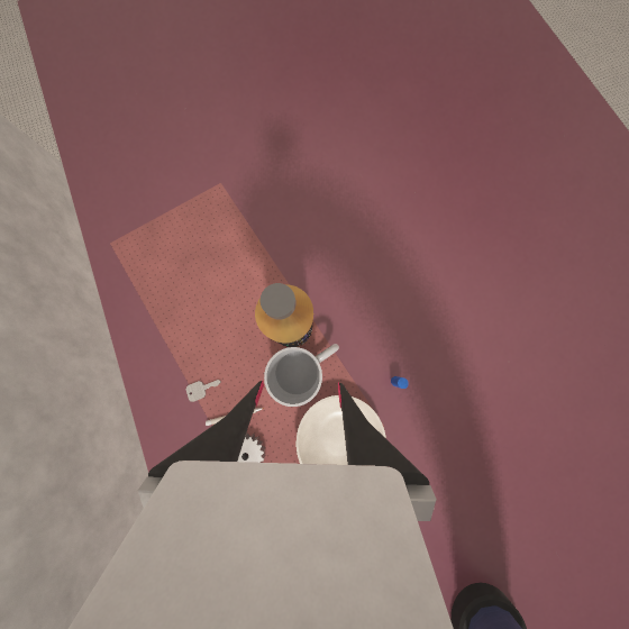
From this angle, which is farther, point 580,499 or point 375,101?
point 375,101

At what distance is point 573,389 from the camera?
1.261ft

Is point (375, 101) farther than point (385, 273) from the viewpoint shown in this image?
Yes

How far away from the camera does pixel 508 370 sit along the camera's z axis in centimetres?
38.8

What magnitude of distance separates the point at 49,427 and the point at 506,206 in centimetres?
96.1

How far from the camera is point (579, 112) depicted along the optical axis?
484 mm

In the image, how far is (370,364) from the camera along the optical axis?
38.5 cm

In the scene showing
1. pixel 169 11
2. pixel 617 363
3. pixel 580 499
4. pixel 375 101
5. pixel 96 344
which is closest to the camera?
pixel 580 499

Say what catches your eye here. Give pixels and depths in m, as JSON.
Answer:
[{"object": "bottle", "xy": [280, 308], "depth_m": 0.206}, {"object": "mug", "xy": [295, 375], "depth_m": 0.375}, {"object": "bowl", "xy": [328, 431], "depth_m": 0.361}, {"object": "gear", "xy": [253, 449], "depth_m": 0.341}, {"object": "cap", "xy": [399, 382], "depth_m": 0.350}, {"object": "key", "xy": [199, 390], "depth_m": 0.369}]

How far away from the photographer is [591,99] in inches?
19.30

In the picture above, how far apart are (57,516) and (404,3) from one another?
1.23 meters

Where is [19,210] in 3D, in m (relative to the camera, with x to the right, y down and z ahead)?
(-0.725, -0.255, 0.596)

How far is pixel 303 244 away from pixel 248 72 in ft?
1.26

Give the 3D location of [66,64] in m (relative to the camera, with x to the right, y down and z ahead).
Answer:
(-0.489, -0.494, 0.479)

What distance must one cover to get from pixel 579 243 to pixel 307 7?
2.382 ft

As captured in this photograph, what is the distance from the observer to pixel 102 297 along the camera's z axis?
0.40 metres

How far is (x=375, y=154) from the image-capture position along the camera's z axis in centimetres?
45.6

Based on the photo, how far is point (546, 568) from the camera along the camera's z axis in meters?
0.34
